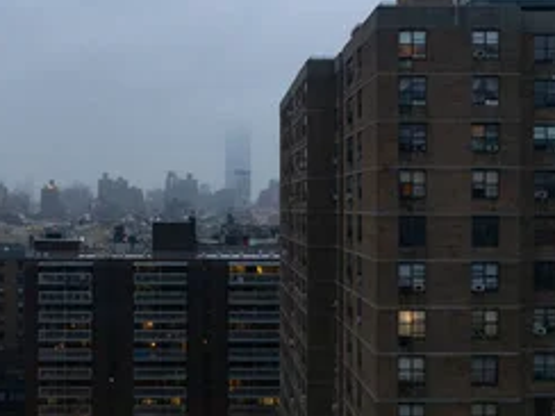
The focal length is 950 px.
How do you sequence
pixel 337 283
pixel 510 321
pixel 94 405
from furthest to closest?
pixel 94 405
pixel 337 283
pixel 510 321

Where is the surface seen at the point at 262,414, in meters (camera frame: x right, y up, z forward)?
(-1.25, -17.06, 78.57)

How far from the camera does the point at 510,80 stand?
30.6 metres

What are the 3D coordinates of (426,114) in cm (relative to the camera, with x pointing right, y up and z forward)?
(469, 295, 3061)

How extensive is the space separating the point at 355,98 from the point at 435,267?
7.34 metres

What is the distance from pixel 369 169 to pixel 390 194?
1519mm

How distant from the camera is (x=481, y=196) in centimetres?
3069

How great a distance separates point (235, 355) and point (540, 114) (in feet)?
167

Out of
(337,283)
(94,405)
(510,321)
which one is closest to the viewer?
(510,321)

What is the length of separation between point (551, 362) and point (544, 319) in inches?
55.4

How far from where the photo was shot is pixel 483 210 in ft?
101

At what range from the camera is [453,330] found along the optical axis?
3047 cm

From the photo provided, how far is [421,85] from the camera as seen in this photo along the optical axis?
3067cm

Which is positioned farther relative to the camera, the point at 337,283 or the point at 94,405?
the point at 94,405

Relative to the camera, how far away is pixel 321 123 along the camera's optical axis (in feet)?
134

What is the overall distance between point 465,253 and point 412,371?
4.09m

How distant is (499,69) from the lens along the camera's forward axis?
30.6 meters

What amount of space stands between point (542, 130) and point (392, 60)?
5.48 metres

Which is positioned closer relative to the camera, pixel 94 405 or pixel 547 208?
pixel 547 208

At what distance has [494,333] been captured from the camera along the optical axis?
100ft

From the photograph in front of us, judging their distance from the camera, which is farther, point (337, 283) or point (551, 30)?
point (337, 283)

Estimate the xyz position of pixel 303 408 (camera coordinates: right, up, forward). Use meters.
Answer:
(1.18, -9.18, 43.81)

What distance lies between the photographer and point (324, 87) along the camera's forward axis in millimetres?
40568
